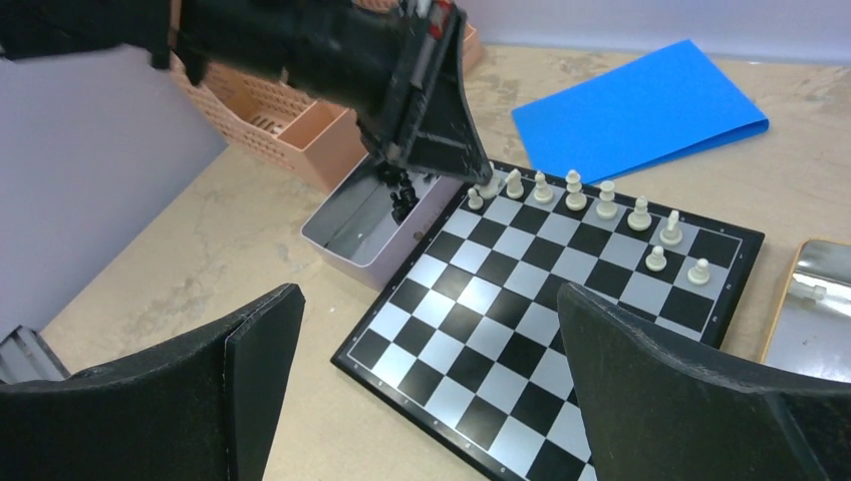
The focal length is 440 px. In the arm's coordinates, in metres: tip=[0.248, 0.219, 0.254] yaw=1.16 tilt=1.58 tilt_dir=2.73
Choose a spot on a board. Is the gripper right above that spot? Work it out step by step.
Board: at (453, 351)
Spot straight below the gripper: (530, 454)
Gap right in the image ≈ -0.054 m
Gap up in the image ≈ 0.088 m
Image right, in the arm's axes = (cos(yaw), sin(yaw)) = (cos(1.16), sin(1.16)) = (0.399, 0.917)
Image up, in the arm's axes = (-sin(yaw), cos(yaw)) = (-0.917, 0.399)
Move = gap right · image right + gap up · image up = -0.054 · (0.399, 0.917) + 0.088 · (-0.917, 0.399) = (-0.102, -0.014) m
New position = tip + move = (0.248, 0.219) + (-0.102, -0.014) = (0.146, 0.205) m
Length of the move = √((-0.102)² + (-0.014)²) = 0.103 m
Lined up (within 0.02 m)? 0.103 ≥ 0.02, so no
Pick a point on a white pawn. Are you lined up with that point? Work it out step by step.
White pawn: at (607, 207)
Spot straight below the gripper: (530, 454)
Gap right in the image ≈ 0.103 m
Gap up in the image ≈ 0.206 m
Image right, in the arm's axes = (cos(yaw), sin(yaw)) = (cos(1.16), sin(1.16)) = (0.399, 0.917)
Image up, in the arm's axes = (-sin(yaw), cos(yaw)) = (-0.917, 0.399)
Move = gap right · image right + gap up · image up = 0.103 · (0.399, 0.917) + 0.206 · (-0.917, 0.399) = (-0.148, 0.177) m
New position = tip + move = (0.248, 0.219) + (-0.148, 0.177) = (0.100, 0.396) m
Length of the move = √((-0.148)² + 0.177²) = 0.231 m
Lined up (within 0.02 m)? 0.231 ≥ 0.02, so no
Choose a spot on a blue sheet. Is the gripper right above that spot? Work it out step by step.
Blue sheet: at (663, 109)
Spot straight below the gripper: (530, 454)
Gap right in the image ≈ 0.194 m
Gap up in the image ≈ 0.334 m
Image right, in the arm's axes = (cos(yaw), sin(yaw)) = (cos(1.16), sin(1.16)) = (0.399, 0.917)
Image up, in the arm's axes = (-sin(yaw), cos(yaw)) = (-0.917, 0.399)
Move = gap right · image right + gap up · image up = 0.194 · (0.399, 0.917) + 0.334 · (-0.917, 0.399) = (-0.229, 0.311) m
New position = tip + move = (0.248, 0.219) + (-0.229, 0.311) = (0.019, 0.530) m
Length of the move = √((-0.229)² + 0.311²) = 0.386 m
Lined up (within 0.02 m)? 0.386 ≥ 0.02, so no
